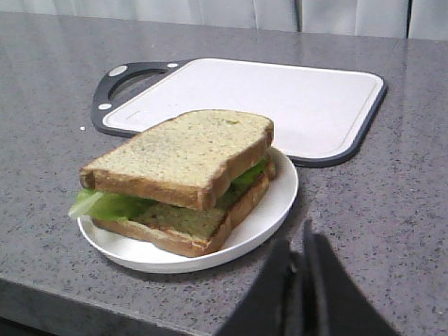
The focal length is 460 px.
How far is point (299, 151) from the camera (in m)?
0.47
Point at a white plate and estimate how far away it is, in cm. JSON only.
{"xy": [132, 253], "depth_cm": 35.7}
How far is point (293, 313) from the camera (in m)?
0.09
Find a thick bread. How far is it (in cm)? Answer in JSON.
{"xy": [183, 162], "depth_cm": 34.7}
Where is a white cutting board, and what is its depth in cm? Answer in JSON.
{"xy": [320, 109], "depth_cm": 55.4}
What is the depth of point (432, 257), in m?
0.34
